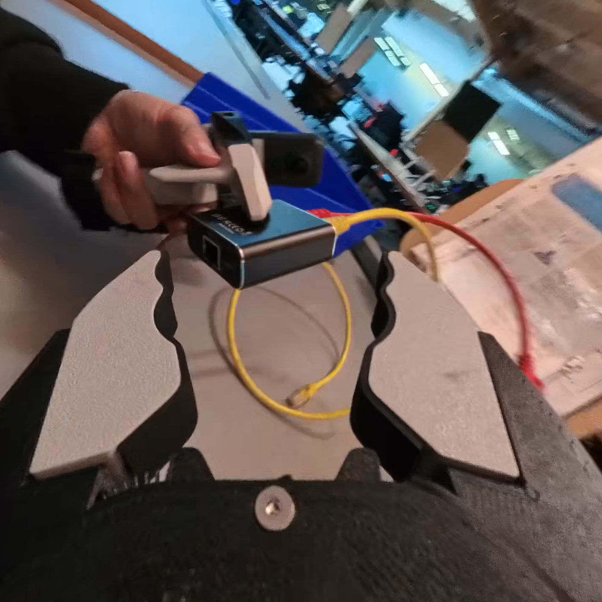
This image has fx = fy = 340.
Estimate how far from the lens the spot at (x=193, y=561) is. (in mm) Roughly 47 millimetres.
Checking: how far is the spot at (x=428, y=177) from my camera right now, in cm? I'd say 202.1 centimetres.
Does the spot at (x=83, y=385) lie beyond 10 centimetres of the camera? no
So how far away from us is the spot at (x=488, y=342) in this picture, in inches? Somewhere near 3.5 inches.
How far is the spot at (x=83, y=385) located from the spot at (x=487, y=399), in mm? About 85 millimetres.
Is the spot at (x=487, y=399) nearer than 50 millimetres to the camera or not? no
